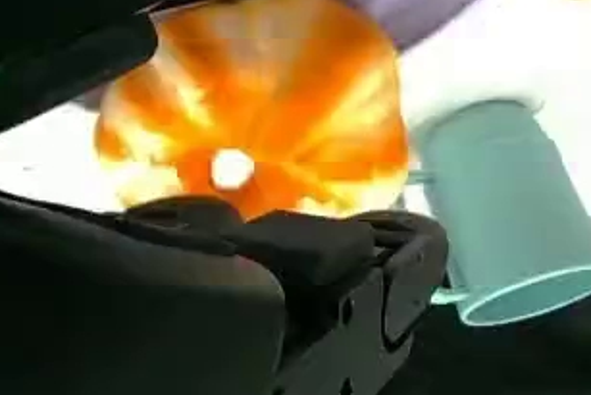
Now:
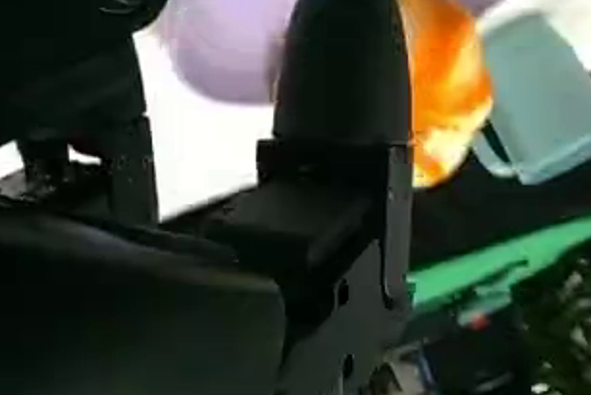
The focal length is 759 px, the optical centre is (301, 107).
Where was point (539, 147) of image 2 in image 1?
[496, 276]
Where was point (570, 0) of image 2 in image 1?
[567, 94]
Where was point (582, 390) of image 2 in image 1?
out of view
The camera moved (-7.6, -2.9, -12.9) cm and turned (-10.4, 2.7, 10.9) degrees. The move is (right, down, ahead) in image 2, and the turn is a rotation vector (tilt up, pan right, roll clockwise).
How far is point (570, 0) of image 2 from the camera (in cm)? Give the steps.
Same point in image 1: (567, 94)
Lens distortion: small
Corrected for the turn = (567, 94) rotated by (10.4, -2.7, -10.9) degrees = (513, -91)
Parallax in y = -91 - 0 = -91 px
Pixels from centre = -91 - 107 = -198 px
Depth = (focal length · move down - pixels from centre · move ahead) / parallax = (759 · (-2.9) - (-198) · (-12.9)) / (-91) = (-2201.1 - 2554.2) / (-91) = -4755.3 / (-91) = 52.3 cm
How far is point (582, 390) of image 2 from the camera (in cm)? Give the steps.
Same point in image 1: out of view, so can't triangulate
Depth by eye ≈ 399.6 cm
